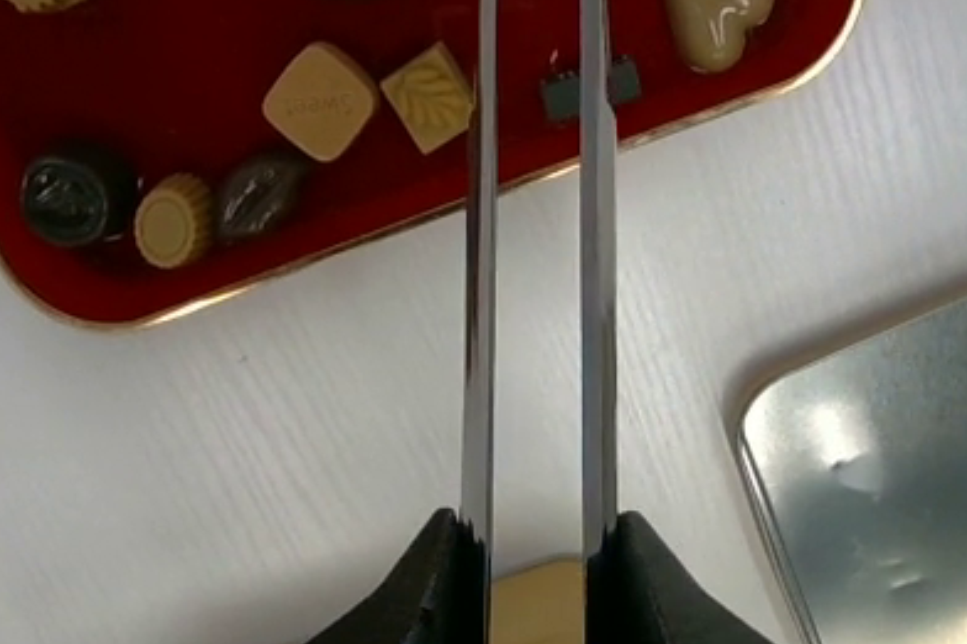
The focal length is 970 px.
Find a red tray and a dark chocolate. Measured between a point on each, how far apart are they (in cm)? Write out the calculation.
Red tray: pixel (159, 70), depth: about 25.8 cm
Dark chocolate: pixel (77, 188), depth: about 25.4 cm
Gap in the image plane: about 3.8 cm
Depth gap = 25.8 - 25.4 = 0.4 cm
Total distance = sqrt(gap in the image plane^2 + depth gap^2) = sqrt(3.8^2 + 0.4^2) = 3.8 cm
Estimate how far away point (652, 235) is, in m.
0.282
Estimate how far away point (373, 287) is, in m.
0.283
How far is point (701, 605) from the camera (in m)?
0.107
